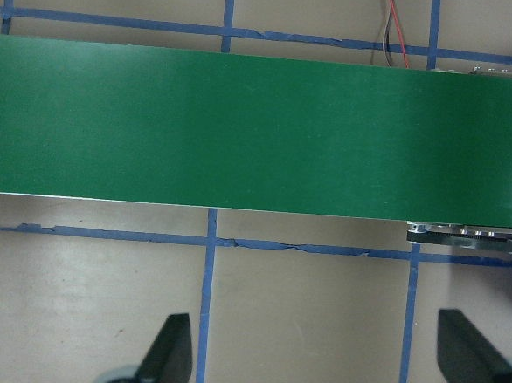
| required lateral move for the green conveyor belt @ (127, 123) | Left |
| fingers-to-green conveyor belt @ (127, 123) vertical offset, gripper frame | 8.0 cm up |
| distance from camera to the green conveyor belt @ (127, 123) | 38.8 cm |
